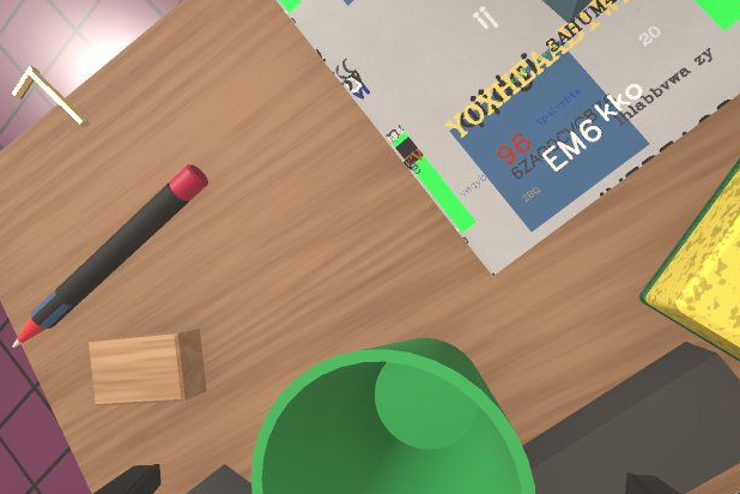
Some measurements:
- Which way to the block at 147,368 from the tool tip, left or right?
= left
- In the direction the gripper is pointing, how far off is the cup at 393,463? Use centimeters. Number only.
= 6.7
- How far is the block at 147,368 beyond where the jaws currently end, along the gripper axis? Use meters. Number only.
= 0.095
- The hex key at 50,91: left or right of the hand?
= left
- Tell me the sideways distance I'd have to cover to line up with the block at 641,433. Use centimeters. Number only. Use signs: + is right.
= 8.5
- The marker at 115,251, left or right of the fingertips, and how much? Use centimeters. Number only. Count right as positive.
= -12.9
